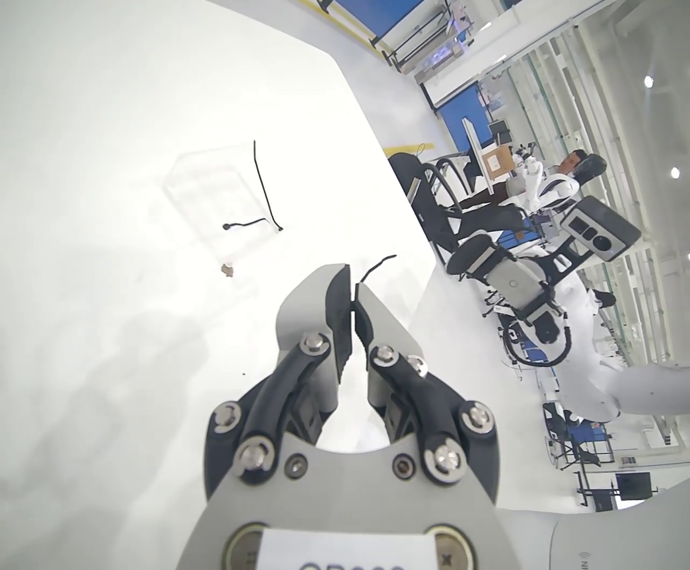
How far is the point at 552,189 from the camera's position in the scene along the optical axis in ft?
6.65

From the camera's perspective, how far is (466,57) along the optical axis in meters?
4.02

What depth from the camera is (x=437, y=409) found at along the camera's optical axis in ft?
0.23

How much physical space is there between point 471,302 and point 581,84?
4.17m

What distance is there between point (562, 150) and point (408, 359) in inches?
245.08

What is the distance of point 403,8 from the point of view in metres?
2.98

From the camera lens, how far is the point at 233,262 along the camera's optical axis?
0.25 m

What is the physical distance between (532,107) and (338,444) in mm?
6186

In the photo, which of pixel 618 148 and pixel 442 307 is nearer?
pixel 442 307

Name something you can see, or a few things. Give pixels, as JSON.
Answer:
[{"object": "thin black zip tie", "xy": [374, 267]}, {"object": "clear plastic bag", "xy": [210, 189]}]

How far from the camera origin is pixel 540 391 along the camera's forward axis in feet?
15.05

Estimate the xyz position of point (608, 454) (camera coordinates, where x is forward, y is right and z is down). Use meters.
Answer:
(3.923, 4.369, 2.893)

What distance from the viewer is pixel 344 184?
1.533ft

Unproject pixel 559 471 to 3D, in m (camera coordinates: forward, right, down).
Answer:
(4.039, 3.525, 3.164)

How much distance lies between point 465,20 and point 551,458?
7065 mm

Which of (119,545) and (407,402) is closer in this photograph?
(407,402)

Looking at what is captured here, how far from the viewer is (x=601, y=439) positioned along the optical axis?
397.4cm

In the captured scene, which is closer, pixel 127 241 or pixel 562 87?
pixel 127 241
